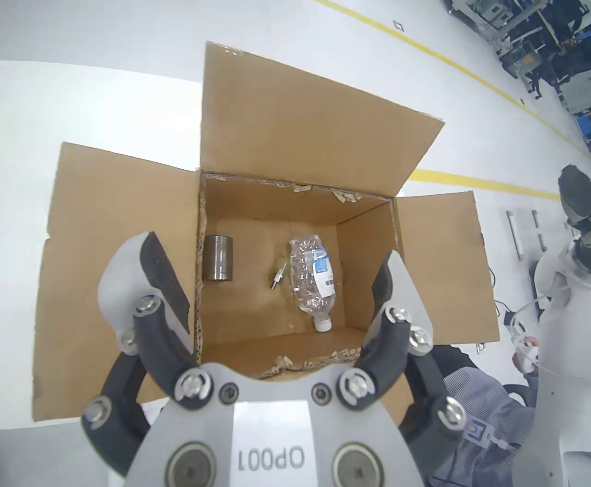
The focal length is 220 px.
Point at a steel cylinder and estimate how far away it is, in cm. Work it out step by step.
Pixel: (218, 258)
Endpoints: (217, 235), (217, 281)
Apparent size = 281 - 235 = 46 px
True size: about 7.4 cm
Distance = focal length * true size / apparent size = 220 * 7.4 / 46 = 35.4 cm
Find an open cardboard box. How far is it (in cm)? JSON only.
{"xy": [300, 124], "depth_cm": 23.9}
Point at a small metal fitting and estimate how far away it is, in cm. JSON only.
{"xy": [277, 277], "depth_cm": 40.9}
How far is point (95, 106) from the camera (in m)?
0.368
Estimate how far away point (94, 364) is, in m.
0.168
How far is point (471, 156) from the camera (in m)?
2.091
